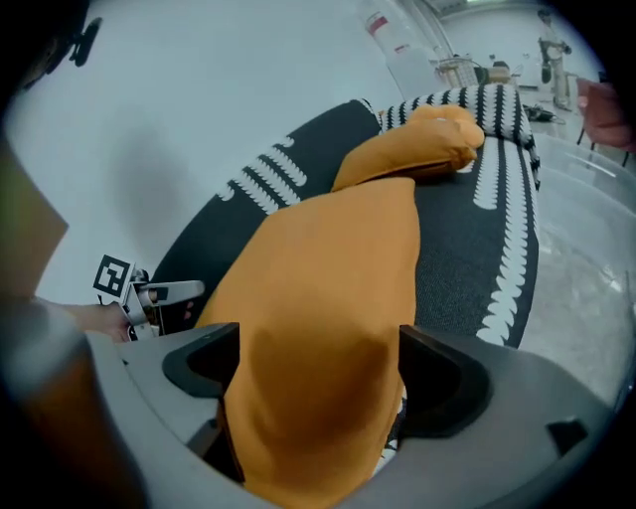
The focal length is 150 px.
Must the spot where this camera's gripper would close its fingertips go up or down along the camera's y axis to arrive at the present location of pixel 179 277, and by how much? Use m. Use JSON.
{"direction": "down", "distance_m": 0.030}

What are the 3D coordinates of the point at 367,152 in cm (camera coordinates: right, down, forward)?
(13.8, -27.1, 35.2)

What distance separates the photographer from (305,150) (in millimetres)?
460

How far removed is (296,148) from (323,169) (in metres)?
0.12

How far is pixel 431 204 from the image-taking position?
9.71 inches

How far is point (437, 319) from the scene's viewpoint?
145 millimetres

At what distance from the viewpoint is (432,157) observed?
229 mm

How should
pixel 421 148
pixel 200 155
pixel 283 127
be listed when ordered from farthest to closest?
1. pixel 283 127
2. pixel 200 155
3. pixel 421 148

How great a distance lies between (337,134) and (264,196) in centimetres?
37.1

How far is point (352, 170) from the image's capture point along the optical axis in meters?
0.39

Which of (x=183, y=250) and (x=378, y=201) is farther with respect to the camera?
(x=183, y=250)

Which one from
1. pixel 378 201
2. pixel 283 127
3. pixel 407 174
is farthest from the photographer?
pixel 283 127

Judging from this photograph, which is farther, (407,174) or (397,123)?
(397,123)

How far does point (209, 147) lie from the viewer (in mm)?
374

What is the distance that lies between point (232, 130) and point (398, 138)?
1.687ft

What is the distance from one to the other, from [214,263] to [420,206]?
573mm

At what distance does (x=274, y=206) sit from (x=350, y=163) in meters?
0.27

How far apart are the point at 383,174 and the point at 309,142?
30.6cm

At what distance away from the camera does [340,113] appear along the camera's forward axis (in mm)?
493

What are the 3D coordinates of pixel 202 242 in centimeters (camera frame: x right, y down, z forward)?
(-35.6, -3.3, 40.7)

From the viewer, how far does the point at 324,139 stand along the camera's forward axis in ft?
1.56

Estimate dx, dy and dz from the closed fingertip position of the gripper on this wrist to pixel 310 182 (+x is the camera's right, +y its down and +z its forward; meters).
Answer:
(-0.011, -0.291, 0.376)

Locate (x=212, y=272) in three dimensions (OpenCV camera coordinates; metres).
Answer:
(-0.334, 0.065, 0.428)

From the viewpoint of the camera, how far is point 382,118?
21.08 inches

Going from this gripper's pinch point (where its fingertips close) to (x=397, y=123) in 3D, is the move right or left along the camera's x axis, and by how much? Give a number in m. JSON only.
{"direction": "right", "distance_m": 0.370}

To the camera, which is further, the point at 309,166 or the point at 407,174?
the point at 309,166

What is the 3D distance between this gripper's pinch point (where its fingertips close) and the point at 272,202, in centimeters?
42.5
